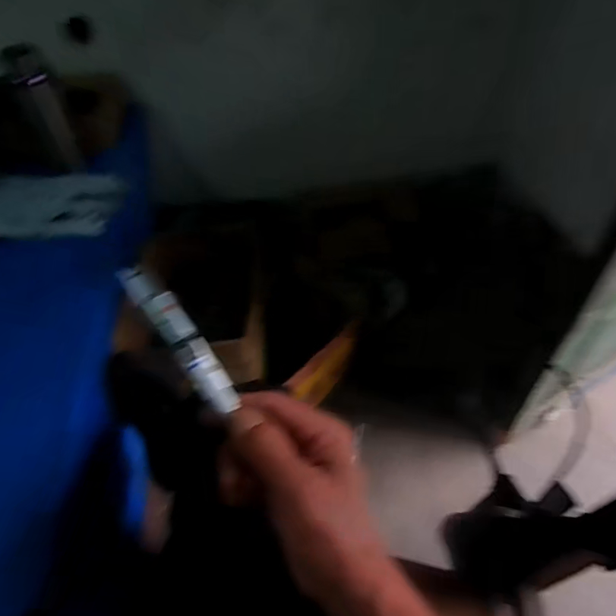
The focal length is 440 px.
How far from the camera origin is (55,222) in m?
0.74

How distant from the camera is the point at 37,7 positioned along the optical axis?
37.45 inches

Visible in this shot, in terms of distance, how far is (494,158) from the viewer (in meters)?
1.37

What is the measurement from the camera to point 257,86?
4.201 ft

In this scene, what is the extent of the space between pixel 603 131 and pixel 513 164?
235 millimetres

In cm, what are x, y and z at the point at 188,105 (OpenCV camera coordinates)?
(-34.0, -57.7, 125.1)

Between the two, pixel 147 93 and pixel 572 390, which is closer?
pixel 572 390

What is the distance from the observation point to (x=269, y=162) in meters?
1.36

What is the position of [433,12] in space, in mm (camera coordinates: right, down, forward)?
(338, -796, 1185)

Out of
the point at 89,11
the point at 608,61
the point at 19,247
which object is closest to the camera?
the point at 19,247

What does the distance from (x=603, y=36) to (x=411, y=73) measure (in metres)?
0.48

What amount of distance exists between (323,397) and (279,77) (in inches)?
36.73

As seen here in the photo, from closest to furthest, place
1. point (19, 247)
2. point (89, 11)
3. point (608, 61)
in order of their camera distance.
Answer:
point (19, 247)
point (89, 11)
point (608, 61)

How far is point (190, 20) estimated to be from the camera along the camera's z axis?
1164 mm

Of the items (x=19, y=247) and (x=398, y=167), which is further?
(x=398, y=167)

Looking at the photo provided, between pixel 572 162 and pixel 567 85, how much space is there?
0.22m

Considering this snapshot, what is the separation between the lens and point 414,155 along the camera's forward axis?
1.34m

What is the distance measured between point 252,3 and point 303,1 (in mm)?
136

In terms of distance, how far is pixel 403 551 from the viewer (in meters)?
1.00

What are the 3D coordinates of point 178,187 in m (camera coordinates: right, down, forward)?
(-0.391, -0.361, 1.324)

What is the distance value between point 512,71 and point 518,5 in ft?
0.51

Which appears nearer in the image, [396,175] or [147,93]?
[147,93]

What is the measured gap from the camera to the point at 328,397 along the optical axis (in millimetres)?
1258
